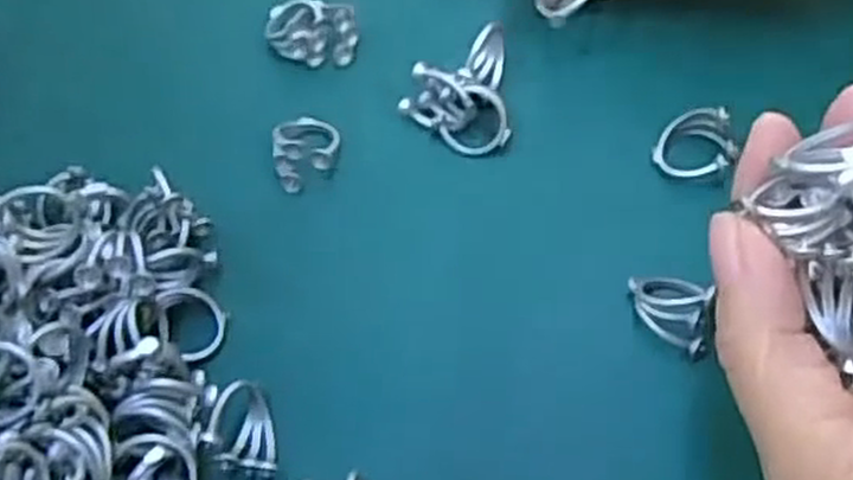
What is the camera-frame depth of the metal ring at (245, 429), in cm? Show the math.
Edge pixels: (242, 380), (242, 472)
True span parallel to the image plane ~ 2.4 cm
Span in pixels = 472 - 380 = 92 px
Focal length ~ 940 px
Distance = focal length * true span / span in pixels = 940 * 2.4 / 92 = 24.5 cm
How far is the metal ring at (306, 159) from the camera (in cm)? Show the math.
Edge pixels: (299, 117), (299, 193)
True span parallel to the image plane ~ 2.3 cm
Span in pixels = 193 - 117 = 76 px
Distance = focal length * true span / span in pixels = 940 * 2.3 / 76 = 28.4 cm
